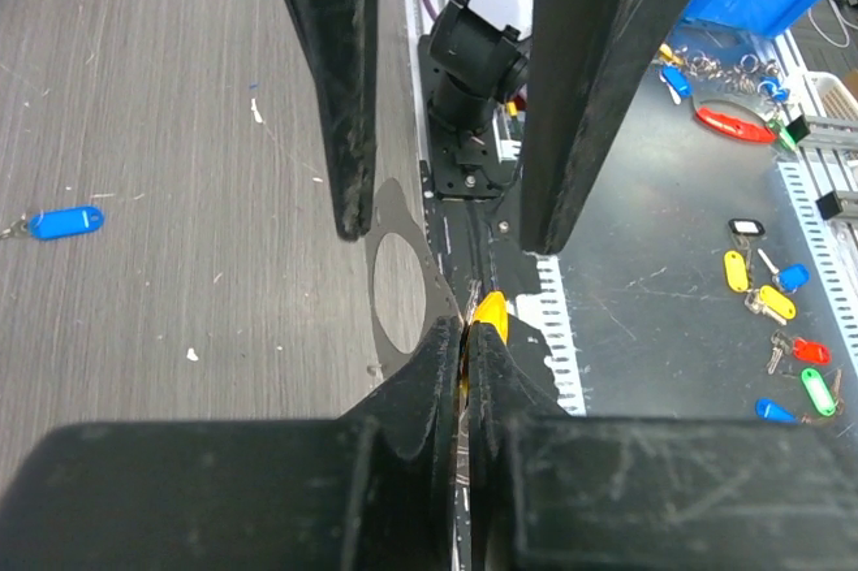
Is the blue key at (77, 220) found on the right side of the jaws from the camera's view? No
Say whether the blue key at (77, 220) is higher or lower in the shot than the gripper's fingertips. Higher
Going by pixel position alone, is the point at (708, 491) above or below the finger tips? Below
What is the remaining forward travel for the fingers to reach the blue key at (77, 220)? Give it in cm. 22.2 centimeters
